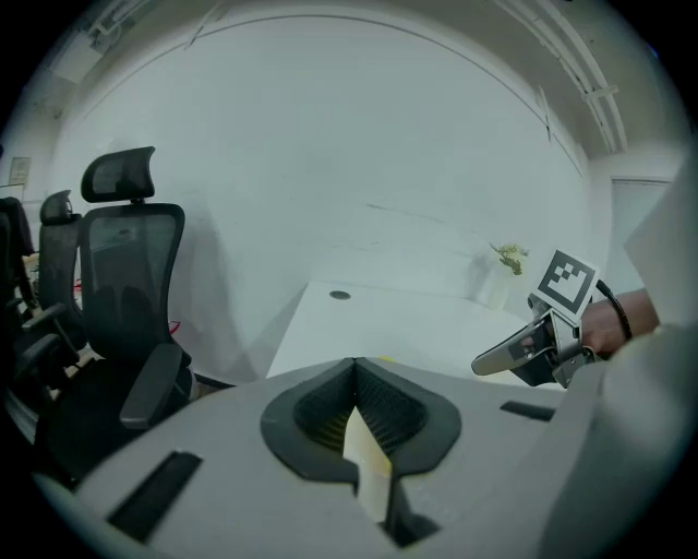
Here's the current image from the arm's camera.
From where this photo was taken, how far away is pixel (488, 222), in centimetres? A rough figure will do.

I'd say 64 centimetres.

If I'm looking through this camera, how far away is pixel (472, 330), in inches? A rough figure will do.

It's 17 inches away.

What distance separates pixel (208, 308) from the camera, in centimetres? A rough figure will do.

Somewhere near 63 centimetres.

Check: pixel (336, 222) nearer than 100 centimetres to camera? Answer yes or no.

yes

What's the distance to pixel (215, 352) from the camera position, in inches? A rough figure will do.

It's 27 inches away.

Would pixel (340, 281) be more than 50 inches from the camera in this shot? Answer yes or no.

no

